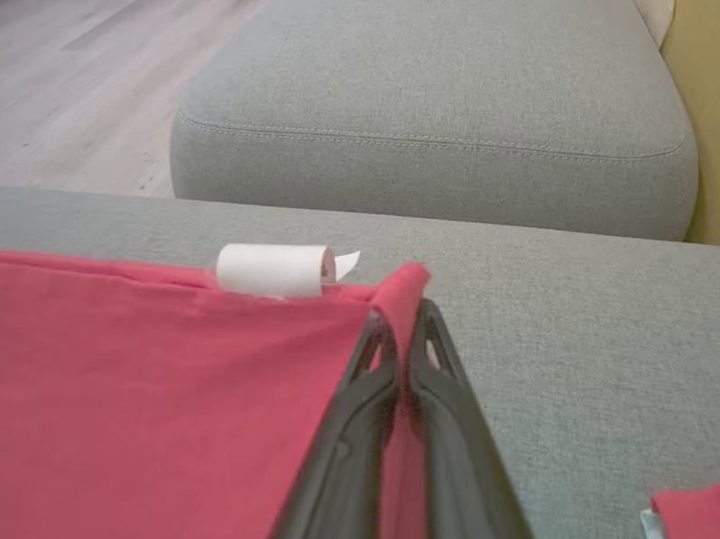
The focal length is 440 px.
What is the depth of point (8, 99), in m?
1.204
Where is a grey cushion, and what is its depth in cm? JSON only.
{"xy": [439, 86], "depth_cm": 43.7}
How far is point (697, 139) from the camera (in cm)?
46.2
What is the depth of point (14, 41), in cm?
148.8
